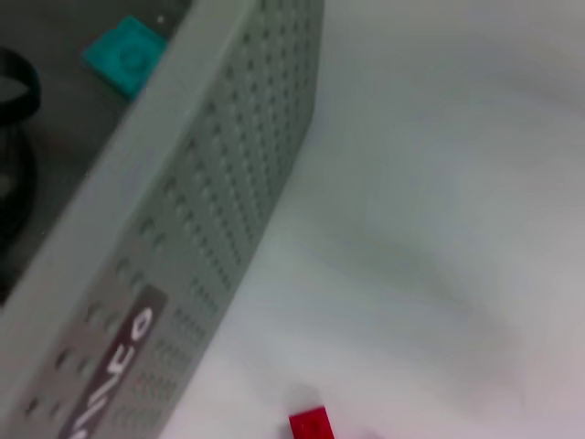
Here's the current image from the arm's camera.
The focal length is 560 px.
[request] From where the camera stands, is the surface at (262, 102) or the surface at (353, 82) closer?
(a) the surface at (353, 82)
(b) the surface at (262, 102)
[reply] (b) the surface at (262, 102)
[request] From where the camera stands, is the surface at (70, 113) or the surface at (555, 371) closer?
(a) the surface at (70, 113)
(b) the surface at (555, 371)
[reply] (b) the surface at (555, 371)
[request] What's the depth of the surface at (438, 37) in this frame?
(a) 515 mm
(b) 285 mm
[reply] (b) 285 mm
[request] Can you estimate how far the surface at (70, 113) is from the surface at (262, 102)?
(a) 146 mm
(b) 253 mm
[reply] (a) 146 mm
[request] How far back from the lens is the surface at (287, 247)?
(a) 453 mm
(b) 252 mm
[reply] (b) 252 mm
